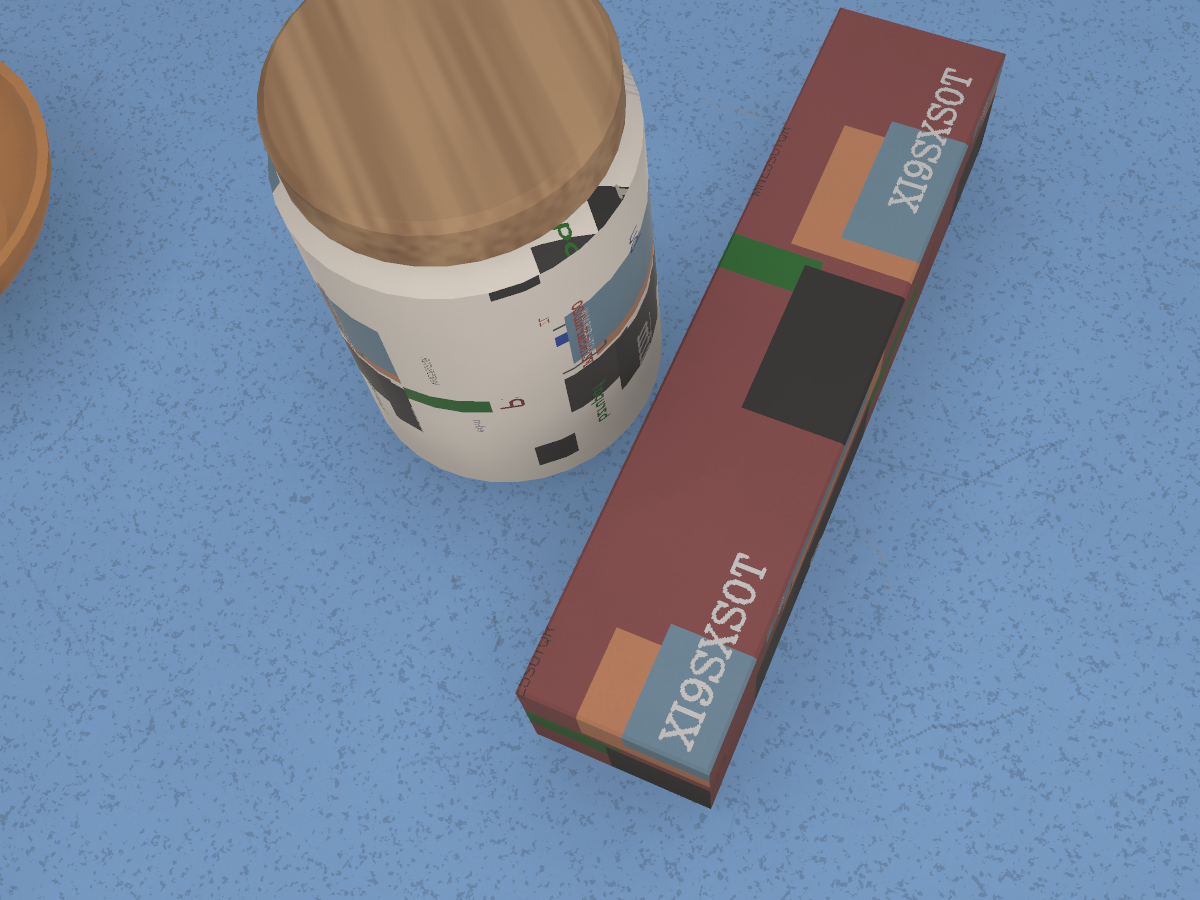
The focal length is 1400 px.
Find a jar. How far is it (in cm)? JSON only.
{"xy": [473, 219], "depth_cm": 26.5}
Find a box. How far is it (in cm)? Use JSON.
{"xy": [762, 411], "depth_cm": 33.0}
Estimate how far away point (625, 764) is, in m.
0.328
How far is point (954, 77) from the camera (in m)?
0.365
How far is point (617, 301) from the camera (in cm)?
31.4
